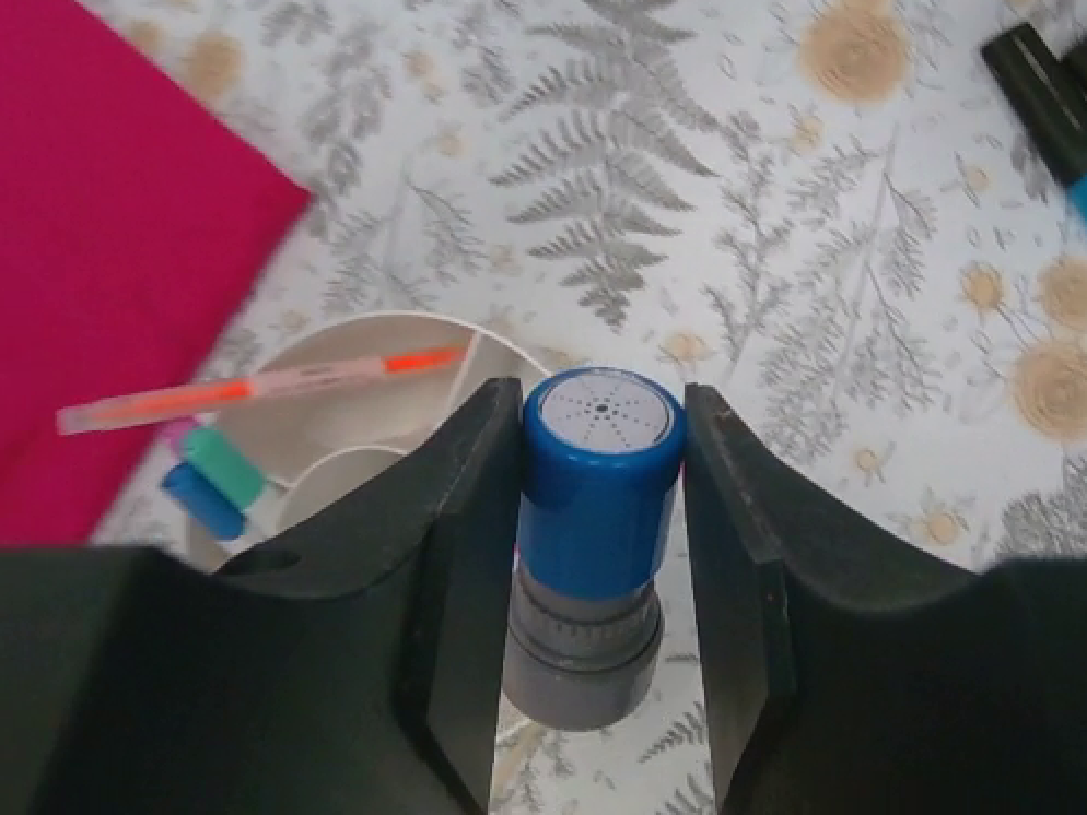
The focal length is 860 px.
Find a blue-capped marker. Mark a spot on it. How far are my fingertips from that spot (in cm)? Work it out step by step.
Where the fingertips would meet: at (600, 402), depth ≈ 14.9 cm
Blue-capped marker: at (604, 427), depth ≈ 13.0 cm
Ahead = object depth - fingertip depth = 13.0 - 14.9 = -1.9 cm
Right of the fingertips ≈ 0.1 cm
Down from the fingertips ≈ 0.1 cm
Straight-line distance = √(ahead² + right² + down²) = √((-1.9)² + 0.1² + 0.1²) = 1.9 cm
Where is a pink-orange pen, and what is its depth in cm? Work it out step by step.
Position in the image: (160, 405)
Edge pixels: (57, 423), (462, 354)
Size in the image = √((462 - 57)² + (423 - 354)²) = 411 px
Physical size ≈ 12.4 cm
Depth = focal length · physical size / size in the image = 860 · 12.4 / 411 = 25.9 cm
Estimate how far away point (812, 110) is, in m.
0.383
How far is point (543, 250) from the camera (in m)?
0.385
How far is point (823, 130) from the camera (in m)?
0.382
